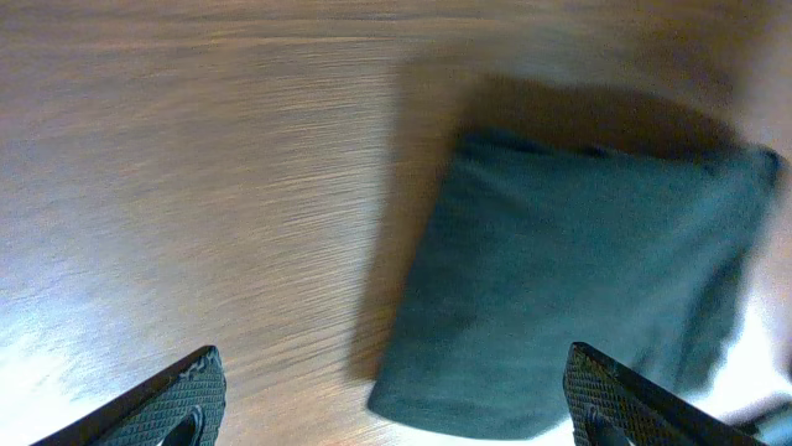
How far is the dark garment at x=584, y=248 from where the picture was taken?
Maybe 24.3 cm.
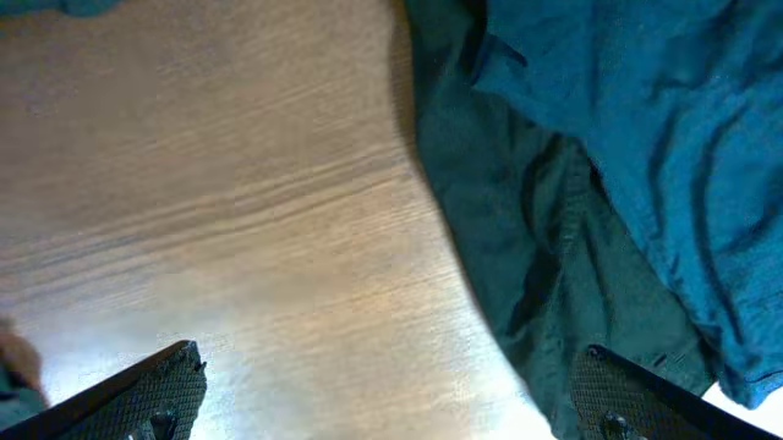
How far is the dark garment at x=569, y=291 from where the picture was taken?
Maybe 26.6 cm.
